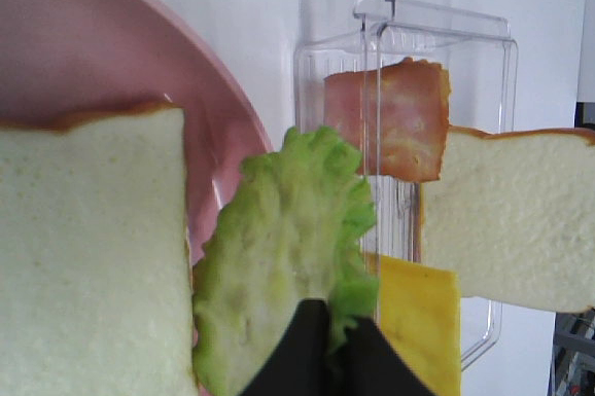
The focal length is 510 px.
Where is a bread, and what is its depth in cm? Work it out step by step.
Position in the image: (543, 218)
Edge pixels: (539, 307), (540, 130)
Size in the image = √((540 − 539)² + (307 − 130)²) = 177 px
Actual size ≈ 10.0 cm
Distance from the camera = focal length × actual size / size in the image = 510 × 10.0 / 177 = 28.8 cm
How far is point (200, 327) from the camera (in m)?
0.168
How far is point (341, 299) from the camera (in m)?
0.108
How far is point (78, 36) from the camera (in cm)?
15.0
